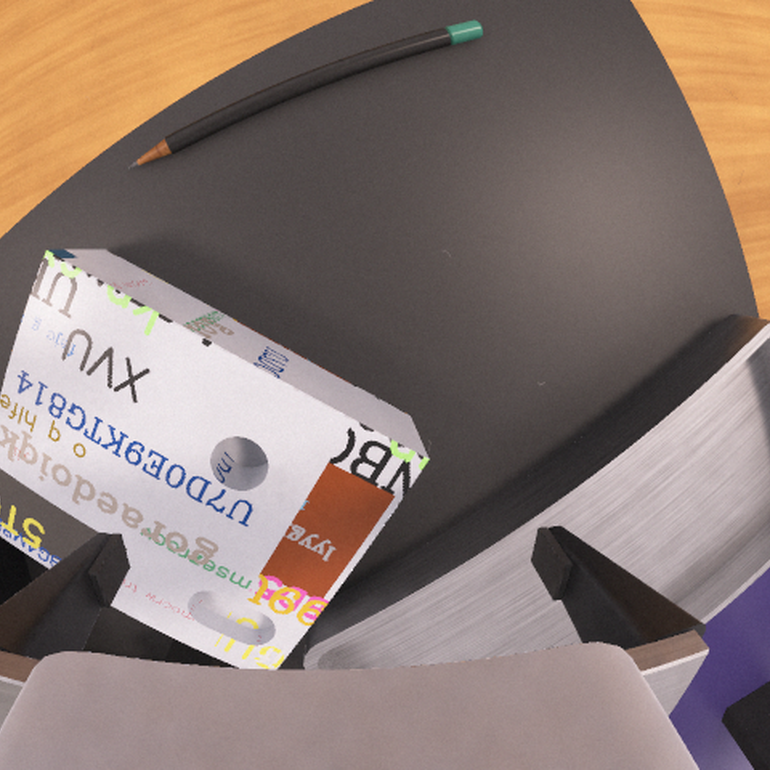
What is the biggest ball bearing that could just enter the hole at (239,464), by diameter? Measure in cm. 1.8
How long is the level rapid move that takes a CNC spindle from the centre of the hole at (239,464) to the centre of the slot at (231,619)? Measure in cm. 6.3
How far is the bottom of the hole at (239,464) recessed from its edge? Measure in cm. 1.8
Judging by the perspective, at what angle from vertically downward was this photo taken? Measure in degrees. 15
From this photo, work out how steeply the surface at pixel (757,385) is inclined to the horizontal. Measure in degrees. 1
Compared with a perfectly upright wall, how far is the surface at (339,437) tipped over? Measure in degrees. 90
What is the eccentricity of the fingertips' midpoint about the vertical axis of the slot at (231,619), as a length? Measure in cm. 6.9
